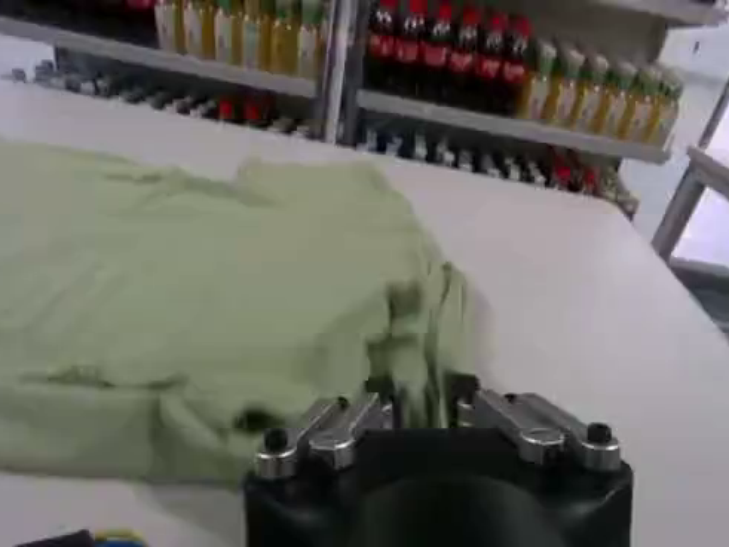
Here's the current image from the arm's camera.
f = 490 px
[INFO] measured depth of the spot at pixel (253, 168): 55.2 centimeters.
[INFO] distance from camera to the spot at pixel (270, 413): 24.8 centimeters.
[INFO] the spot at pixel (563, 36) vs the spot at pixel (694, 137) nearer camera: The spot at pixel (563, 36).
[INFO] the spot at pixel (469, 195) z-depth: 61.2 centimeters.
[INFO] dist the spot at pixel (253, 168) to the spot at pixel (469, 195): 26.1 centimeters.
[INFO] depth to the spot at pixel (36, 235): 39.4 centimeters.
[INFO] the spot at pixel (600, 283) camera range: 46.6 centimeters.
